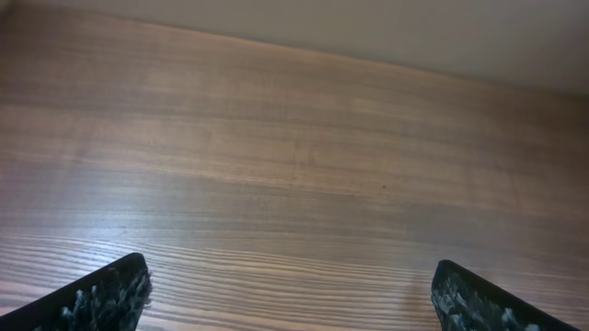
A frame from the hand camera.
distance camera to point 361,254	50.1 cm
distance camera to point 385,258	50.4 cm
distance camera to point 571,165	69.8 cm
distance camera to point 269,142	57.8 cm
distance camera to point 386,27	68.9 cm
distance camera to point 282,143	58.2 cm
